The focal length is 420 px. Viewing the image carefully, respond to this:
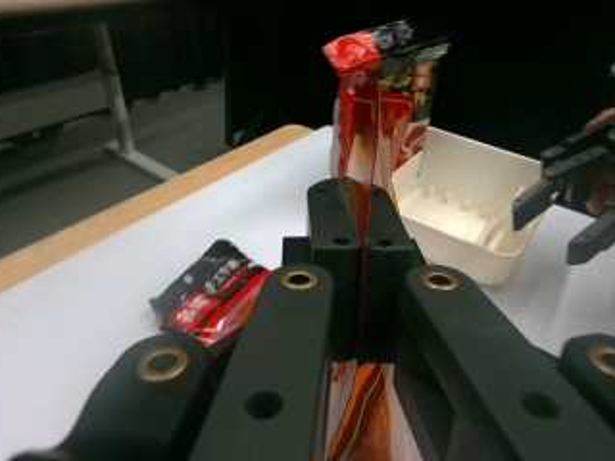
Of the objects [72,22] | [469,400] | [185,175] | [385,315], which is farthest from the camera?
[72,22]

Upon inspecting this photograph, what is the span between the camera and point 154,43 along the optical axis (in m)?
2.33

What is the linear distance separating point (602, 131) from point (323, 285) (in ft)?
1.11

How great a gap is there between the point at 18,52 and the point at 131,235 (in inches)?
73.30

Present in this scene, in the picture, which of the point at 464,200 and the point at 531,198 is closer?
the point at 531,198

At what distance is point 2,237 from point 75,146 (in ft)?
2.25

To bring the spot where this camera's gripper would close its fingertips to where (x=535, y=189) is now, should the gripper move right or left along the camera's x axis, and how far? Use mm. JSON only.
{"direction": "right", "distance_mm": 160}

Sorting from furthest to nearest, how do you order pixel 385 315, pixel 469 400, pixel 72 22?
1. pixel 72 22
2. pixel 385 315
3. pixel 469 400

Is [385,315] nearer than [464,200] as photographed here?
Yes

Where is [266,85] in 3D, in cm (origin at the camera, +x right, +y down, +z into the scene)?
(-15.8, -56.0, 161.2)

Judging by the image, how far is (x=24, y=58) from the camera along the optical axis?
6.010ft

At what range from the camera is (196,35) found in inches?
98.85

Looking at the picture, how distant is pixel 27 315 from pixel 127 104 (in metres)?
2.28

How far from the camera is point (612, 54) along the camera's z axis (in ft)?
2.78

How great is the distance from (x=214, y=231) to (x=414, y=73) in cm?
28.5

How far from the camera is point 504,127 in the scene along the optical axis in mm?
1045

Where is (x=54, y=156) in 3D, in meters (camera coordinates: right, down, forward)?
(-1.156, -0.339, 1.927)

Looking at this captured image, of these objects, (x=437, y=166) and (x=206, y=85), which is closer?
(x=437, y=166)

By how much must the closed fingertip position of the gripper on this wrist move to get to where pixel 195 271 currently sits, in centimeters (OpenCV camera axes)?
(-11.5, 4.4, 29.8)

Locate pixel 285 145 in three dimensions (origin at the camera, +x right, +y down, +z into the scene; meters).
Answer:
(-0.036, -0.143, 0.699)

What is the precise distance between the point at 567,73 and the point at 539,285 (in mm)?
702

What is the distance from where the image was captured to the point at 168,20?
2.33 m

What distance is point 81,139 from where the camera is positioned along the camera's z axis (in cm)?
207.5

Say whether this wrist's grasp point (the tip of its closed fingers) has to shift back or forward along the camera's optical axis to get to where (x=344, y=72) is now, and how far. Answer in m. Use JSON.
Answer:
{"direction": "forward", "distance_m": 0.282}

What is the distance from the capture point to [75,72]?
2.03 m

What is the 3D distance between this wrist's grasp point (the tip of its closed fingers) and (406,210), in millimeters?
441

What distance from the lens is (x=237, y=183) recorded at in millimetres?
568
